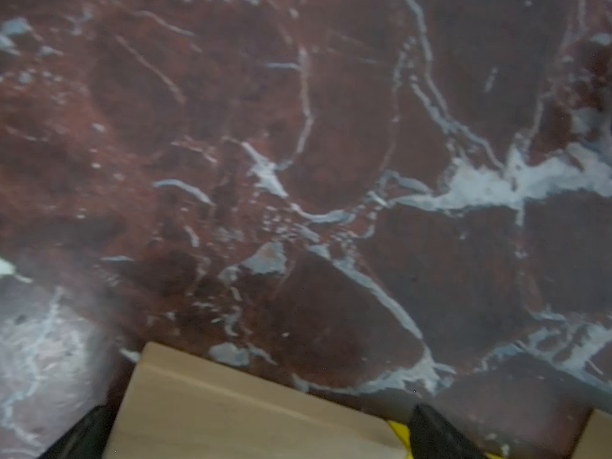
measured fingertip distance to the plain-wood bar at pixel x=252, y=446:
0.008 m
